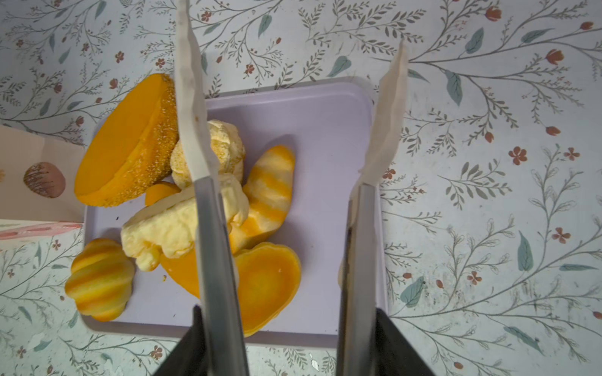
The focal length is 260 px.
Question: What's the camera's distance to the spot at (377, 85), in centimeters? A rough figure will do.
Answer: Roughly 30 centimeters.

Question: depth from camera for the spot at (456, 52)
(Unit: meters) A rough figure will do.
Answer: About 0.28 meters.

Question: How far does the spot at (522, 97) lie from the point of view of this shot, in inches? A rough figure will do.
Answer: Around 11 inches.

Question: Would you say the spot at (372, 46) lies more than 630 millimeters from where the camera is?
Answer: no

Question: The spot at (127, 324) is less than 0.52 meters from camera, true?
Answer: yes

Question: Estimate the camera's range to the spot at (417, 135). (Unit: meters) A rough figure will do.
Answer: Around 0.28 meters.

